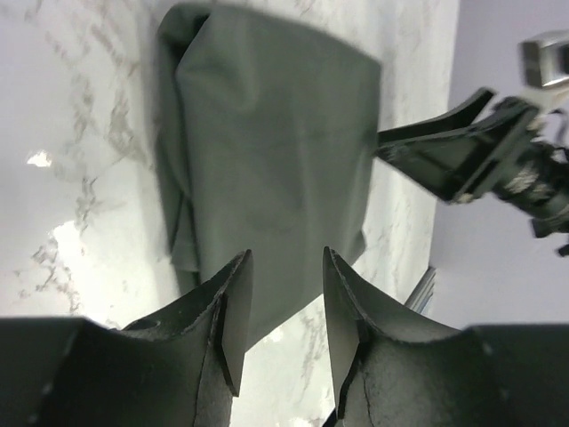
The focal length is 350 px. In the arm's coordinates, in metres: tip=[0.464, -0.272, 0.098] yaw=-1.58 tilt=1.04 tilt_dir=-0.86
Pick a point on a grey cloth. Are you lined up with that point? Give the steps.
Grey cloth: pixel (268, 138)
Going straight down, the gripper lands at: (175, 224)
Offset right in the image ≈ 0.066 m
Offset up in the image ≈ 0.045 m
Image right, in the arm's axes = (cos(yaw), sin(yaw)) = (cos(-1.58), sin(-1.58)) = (-0.009, -1.000)
Image up, in the arm's axes = (-sin(yaw), cos(yaw)) = (1.000, -0.009)
Move = offset right * image right + offset up * image up = 0.066 * (-0.009, -1.000) + 0.045 * (1.000, -0.009) = (0.044, -0.066) m
New position = tip + move = (0.464, -0.272) + (0.044, -0.066) = (0.508, -0.338) m
Distance to move = sqrt(0.044^2 + (-0.066)^2) = 0.079 m
Lined up (within 0.02 m)? 0.079 >= 0.02, so no
